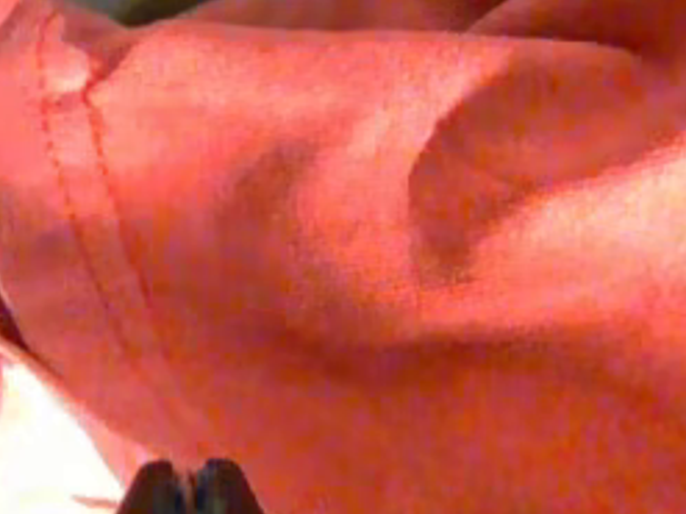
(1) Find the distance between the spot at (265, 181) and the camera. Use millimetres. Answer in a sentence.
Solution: The spot at (265, 181) lies at roughly 168 millimetres from the camera.
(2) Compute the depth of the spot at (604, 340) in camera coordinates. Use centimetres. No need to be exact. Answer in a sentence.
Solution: In camera coordinates, the spot at (604, 340) has a depth of 19 centimetres.
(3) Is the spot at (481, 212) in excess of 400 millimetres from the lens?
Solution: no
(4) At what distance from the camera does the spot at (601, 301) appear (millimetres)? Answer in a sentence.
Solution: The range from the camera to the spot at (601, 301) is 185 millimetres.
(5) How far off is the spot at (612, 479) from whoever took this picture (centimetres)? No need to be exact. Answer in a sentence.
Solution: From the lens, the spot at (612, 479) is about 19 centimetres away.
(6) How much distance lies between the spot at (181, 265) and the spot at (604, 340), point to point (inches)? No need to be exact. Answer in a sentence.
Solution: The segment joining the spot at (181, 265) and the spot at (604, 340) has a length of 3 inches.
